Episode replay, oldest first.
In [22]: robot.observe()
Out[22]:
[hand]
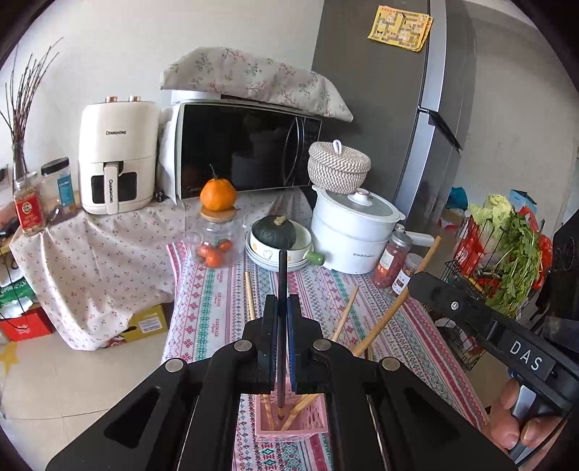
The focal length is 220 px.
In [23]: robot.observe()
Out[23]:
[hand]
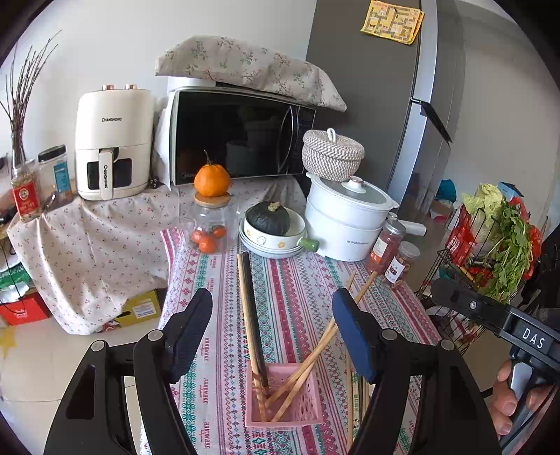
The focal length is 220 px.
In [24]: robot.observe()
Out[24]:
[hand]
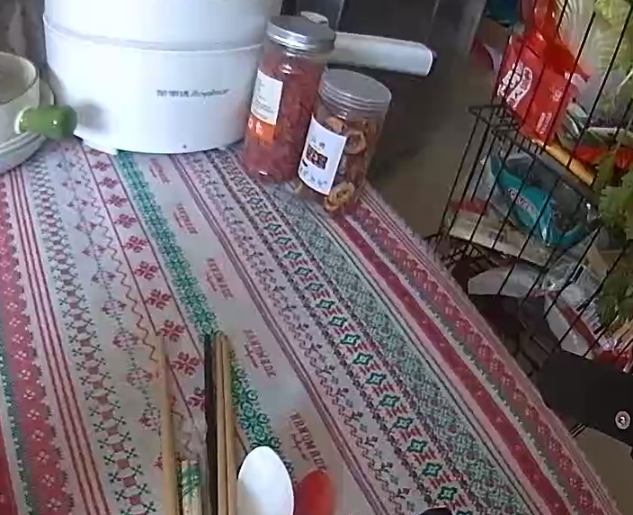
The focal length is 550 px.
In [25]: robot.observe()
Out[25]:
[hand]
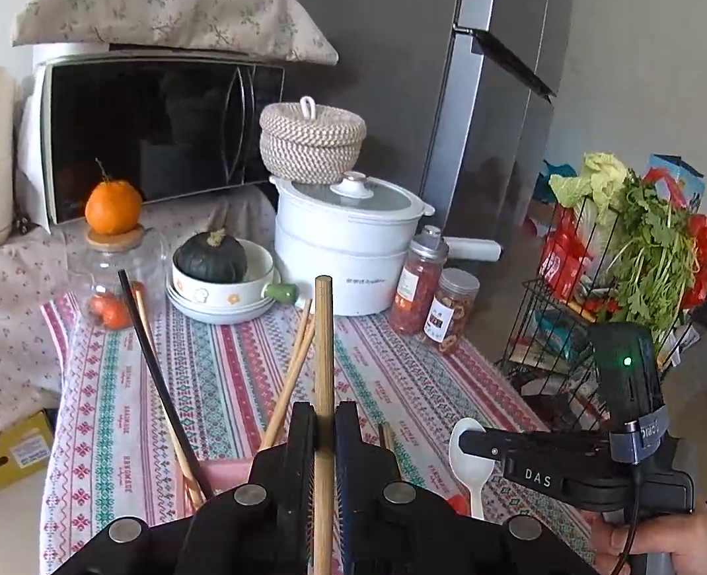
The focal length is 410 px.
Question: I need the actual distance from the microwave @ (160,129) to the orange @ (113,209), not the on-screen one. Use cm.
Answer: 20 cm.

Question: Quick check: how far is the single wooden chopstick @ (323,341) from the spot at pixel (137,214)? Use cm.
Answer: 46 cm.

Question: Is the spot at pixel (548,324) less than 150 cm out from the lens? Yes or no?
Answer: Yes.

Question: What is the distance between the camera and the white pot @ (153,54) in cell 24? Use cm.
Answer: 42 cm.

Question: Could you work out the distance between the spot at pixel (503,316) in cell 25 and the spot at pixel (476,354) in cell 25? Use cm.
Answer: 91 cm.

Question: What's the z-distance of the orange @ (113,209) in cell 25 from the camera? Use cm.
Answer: 45 cm.

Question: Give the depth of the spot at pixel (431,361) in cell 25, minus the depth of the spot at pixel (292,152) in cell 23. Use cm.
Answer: -9 cm.

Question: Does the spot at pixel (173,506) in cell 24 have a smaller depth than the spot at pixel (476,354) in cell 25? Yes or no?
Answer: Yes.

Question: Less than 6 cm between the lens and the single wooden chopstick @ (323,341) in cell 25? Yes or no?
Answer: No.

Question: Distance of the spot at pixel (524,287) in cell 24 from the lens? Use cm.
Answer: 59 cm.

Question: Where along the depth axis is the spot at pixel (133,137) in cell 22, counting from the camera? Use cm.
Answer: 40 cm.

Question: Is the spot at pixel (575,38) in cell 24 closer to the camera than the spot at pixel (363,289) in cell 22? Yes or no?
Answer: Yes.

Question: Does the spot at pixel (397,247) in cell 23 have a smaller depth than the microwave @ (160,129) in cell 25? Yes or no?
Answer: Yes.

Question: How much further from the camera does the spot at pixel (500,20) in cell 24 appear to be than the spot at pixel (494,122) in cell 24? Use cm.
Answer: 194 cm.

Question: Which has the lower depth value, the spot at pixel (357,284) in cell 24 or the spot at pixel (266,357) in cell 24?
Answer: The spot at pixel (266,357) in cell 24.

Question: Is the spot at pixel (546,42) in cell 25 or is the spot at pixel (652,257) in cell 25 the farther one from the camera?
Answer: The spot at pixel (546,42) in cell 25.

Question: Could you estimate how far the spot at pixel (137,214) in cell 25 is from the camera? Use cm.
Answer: 48 cm.

